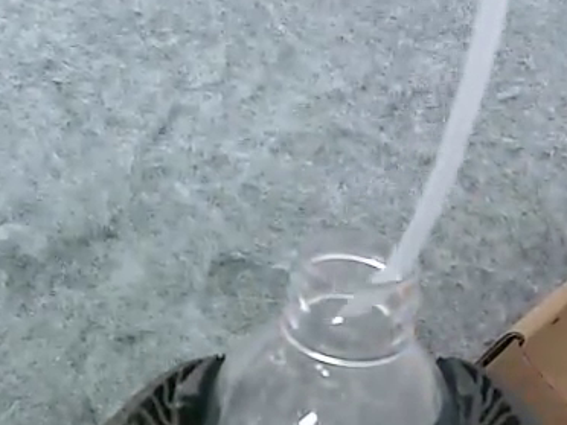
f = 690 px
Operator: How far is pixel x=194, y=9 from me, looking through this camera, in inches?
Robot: 13.5 in
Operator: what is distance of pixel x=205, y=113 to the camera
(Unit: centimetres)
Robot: 31.0 cm
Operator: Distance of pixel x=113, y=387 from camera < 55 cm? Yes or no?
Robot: yes
